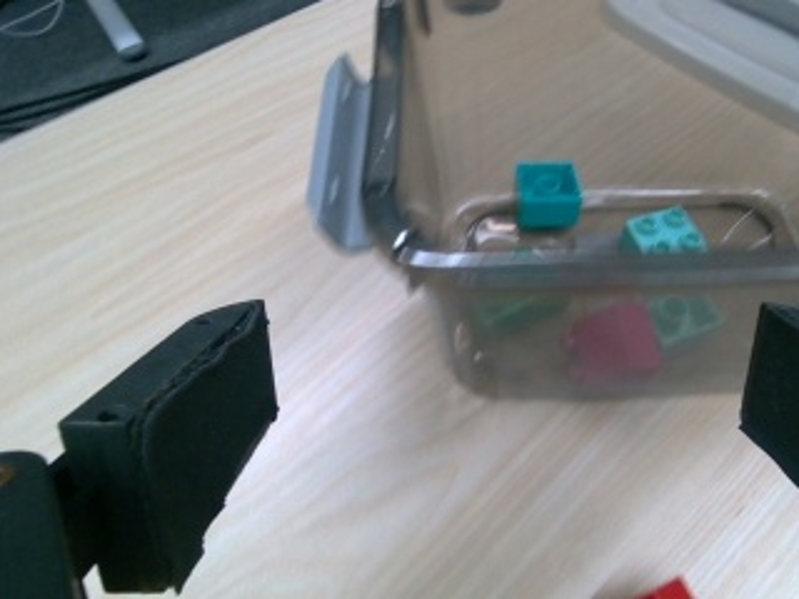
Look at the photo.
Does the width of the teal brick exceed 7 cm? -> No.
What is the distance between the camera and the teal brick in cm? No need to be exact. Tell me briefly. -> It's 29 cm away.
